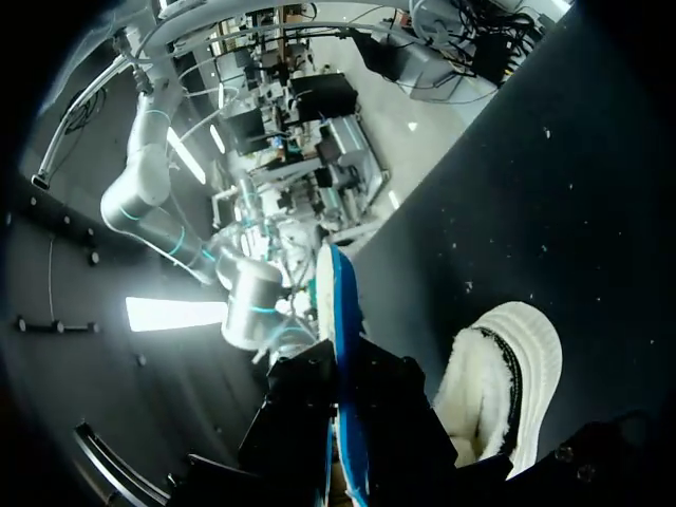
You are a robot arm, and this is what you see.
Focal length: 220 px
Out of the shoe at (498,380) and the surface at (367,82), which one is the farther away?
=> The surface at (367,82)
Distance between the surface at (367,82) and the shoe at (498,380) please
=> 1961mm
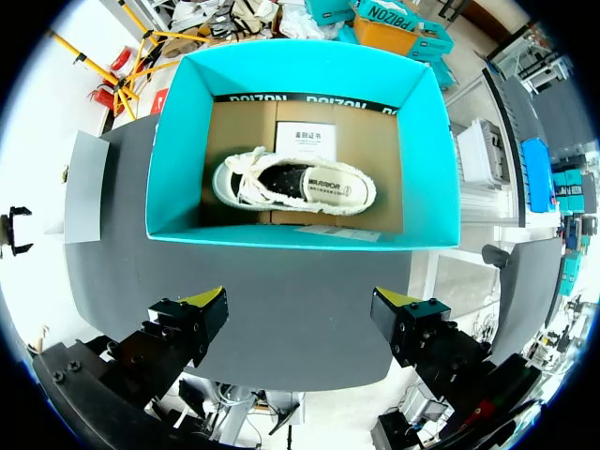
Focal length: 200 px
Out of the surface at (357,192) and the teal box at (173,142), which one is the farther away?
=> The surface at (357,192)
Distance between the teal box at (173,142) and the surface at (346,355) please
=> 515mm
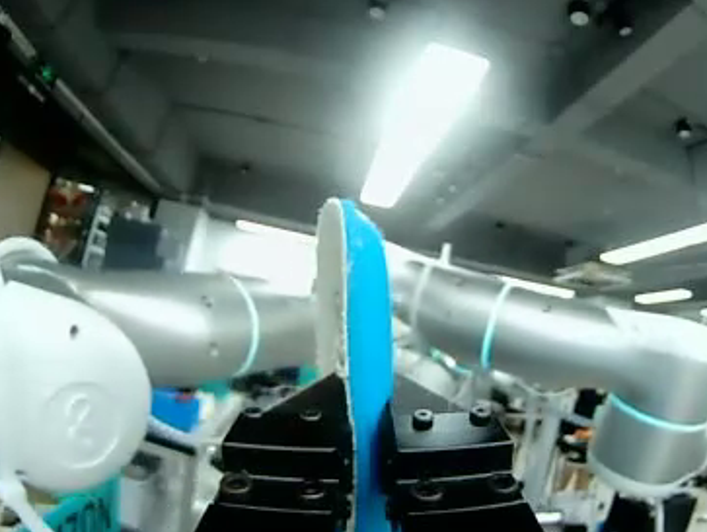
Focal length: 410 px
Out of the surface at (400,145) and the surface at (458,166), which one is the farther away?
=> The surface at (458,166)
Distance between the surface at (458,166) and the surface at (429,22) please
=> 1583mm
